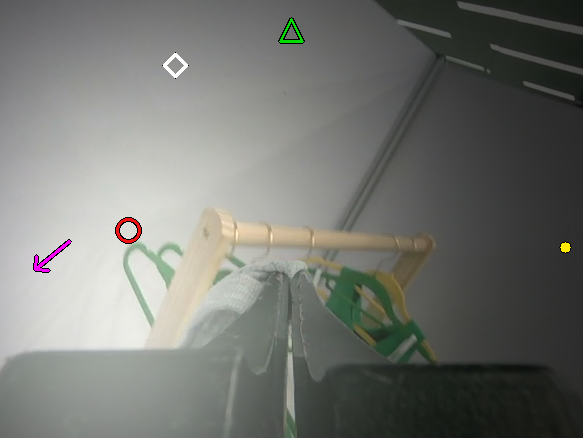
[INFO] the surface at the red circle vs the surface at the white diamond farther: the surface at the red circle
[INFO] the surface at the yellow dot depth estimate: 28.5 inches
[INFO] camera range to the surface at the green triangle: 27.9 inches
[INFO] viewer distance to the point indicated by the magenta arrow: 26.5 inches
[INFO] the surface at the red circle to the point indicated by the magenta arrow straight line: 6.5 inches
